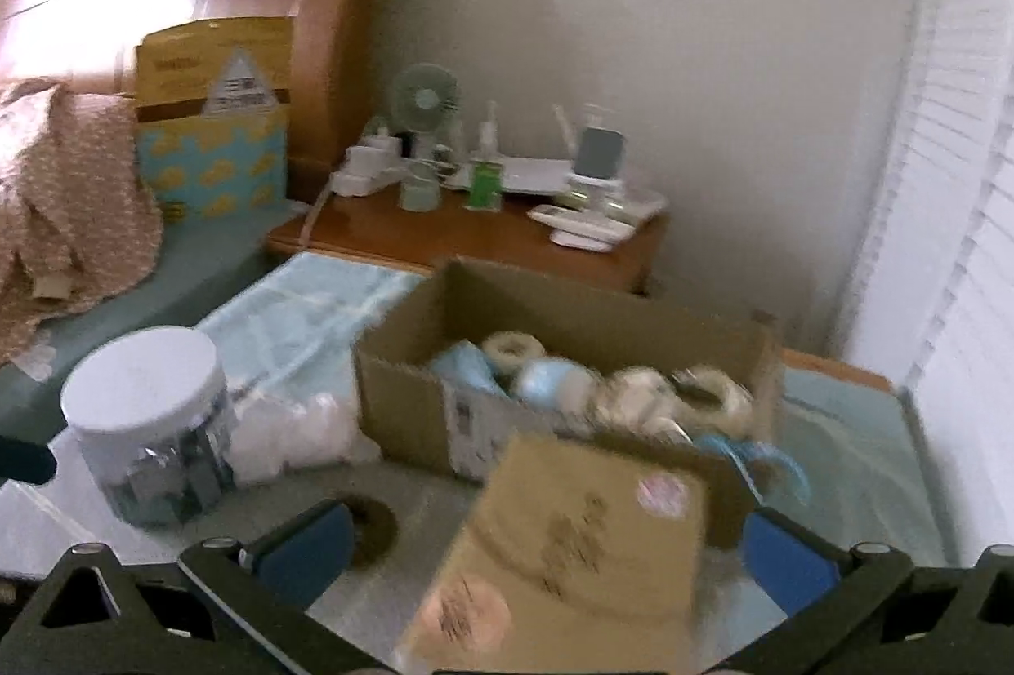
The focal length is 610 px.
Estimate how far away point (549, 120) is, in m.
0.962
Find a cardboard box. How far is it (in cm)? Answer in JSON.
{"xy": [569, 569], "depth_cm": 21.8}
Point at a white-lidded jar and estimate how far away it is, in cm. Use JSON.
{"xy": [146, 406], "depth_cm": 25.3}
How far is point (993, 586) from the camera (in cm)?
6.9
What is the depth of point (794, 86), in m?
0.818
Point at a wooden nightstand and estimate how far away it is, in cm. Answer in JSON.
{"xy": [359, 229], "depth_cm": 76.9}
